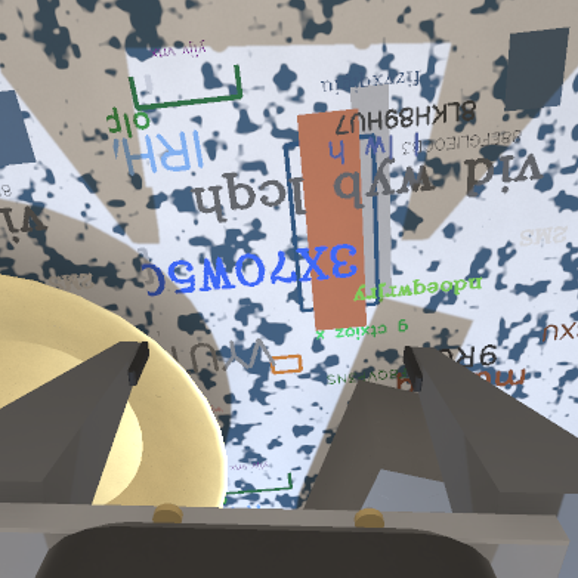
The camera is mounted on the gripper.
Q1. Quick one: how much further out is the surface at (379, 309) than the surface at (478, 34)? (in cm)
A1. 4.2

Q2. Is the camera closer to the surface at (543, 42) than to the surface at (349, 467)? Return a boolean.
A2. True

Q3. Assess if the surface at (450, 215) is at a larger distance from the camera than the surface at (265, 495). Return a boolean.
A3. False

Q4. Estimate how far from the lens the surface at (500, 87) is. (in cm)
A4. 14.9

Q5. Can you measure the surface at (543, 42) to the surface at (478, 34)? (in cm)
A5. 1.9

